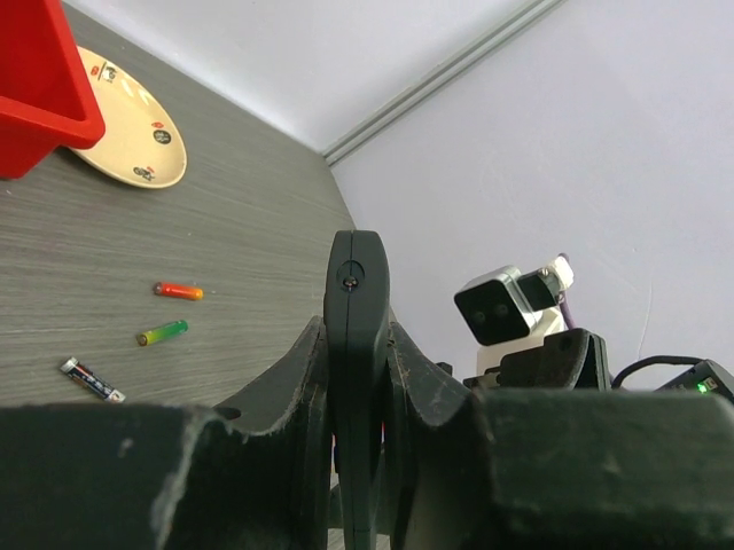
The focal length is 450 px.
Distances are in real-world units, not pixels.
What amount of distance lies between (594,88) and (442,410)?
0.805 m

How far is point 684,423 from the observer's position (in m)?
0.033

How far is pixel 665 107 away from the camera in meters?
0.675

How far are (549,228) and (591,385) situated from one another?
0.577 meters

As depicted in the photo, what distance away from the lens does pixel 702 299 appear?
2.086 ft

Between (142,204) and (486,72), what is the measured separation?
65.0 centimetres

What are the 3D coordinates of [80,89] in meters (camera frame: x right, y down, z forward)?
(-0.191, -0.124, 0.295)

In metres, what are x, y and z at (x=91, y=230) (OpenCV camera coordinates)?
(-0.214, -0.036, 0.344)

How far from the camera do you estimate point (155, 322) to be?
0.352 meters

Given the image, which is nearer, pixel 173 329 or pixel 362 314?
pixel 362 314

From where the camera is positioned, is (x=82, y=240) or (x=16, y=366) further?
(x=82, y=240)

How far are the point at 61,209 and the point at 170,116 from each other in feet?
0.733

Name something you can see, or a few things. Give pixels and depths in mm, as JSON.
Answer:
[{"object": "slim black plastic remote control", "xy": [354, 275], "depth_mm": 103}]

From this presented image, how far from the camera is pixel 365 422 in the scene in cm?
10.5

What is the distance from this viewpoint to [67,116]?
0.296 m

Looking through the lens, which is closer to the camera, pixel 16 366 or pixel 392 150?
pixel 16 366

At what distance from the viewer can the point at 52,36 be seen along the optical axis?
305 mm

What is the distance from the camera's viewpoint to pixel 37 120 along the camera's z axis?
25.5 centimetres
